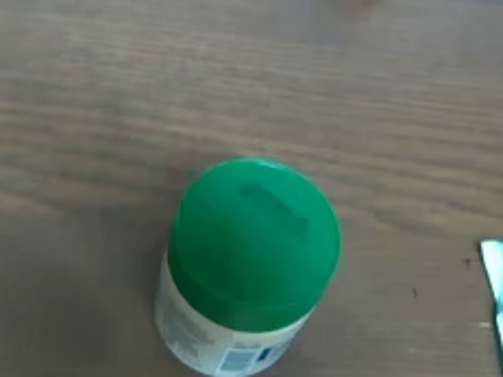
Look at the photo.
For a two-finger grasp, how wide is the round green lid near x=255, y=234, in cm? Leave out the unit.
6.2
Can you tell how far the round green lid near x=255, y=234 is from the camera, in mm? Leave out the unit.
270
